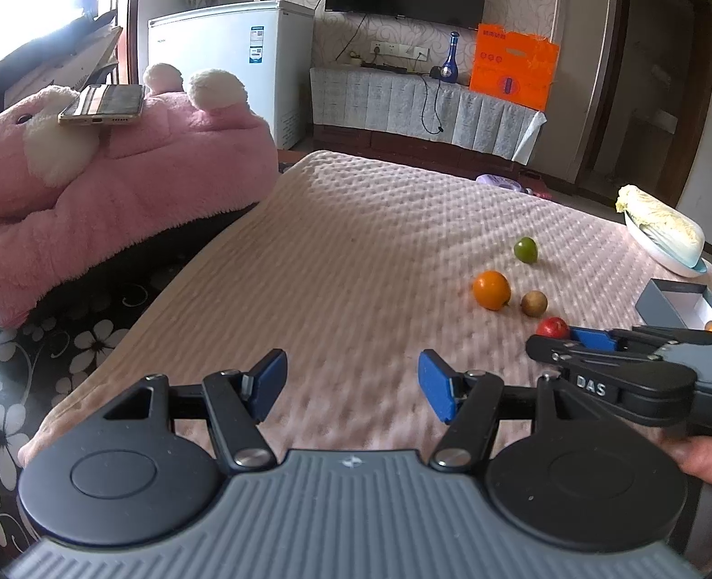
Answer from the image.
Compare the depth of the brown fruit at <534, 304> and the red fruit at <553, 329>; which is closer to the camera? The red fruit.
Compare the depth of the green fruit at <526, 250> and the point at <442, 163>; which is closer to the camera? The green fruit at <526, 250>.
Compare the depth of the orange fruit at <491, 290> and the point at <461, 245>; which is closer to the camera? The orange fruit at <491, 290>.
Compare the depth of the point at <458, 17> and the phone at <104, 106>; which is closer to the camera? The phone at <104, 106>.
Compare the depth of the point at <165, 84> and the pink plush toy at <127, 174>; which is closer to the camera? The pink plush toy at <127, 174>.
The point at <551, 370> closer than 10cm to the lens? No.
